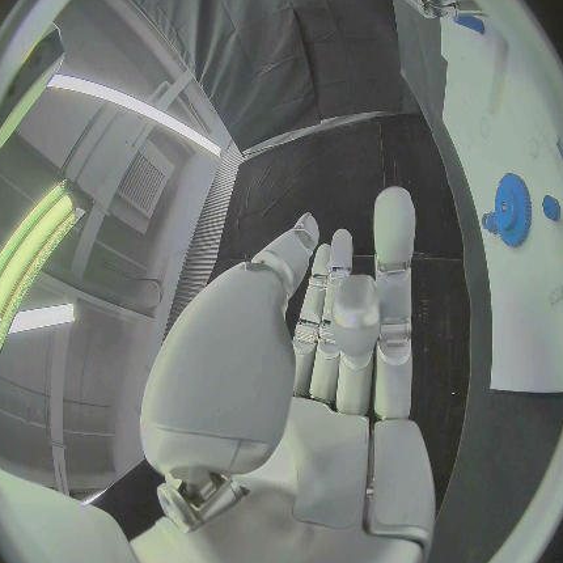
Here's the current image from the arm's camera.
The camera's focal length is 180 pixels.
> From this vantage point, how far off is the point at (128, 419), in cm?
~105.9cm
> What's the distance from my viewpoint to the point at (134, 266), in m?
~1.379m
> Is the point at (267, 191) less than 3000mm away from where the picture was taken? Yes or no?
yes
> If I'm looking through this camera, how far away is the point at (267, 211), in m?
~1.049m
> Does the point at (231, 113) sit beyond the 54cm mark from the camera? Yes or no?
yes
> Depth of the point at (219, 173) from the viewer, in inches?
~59.3in
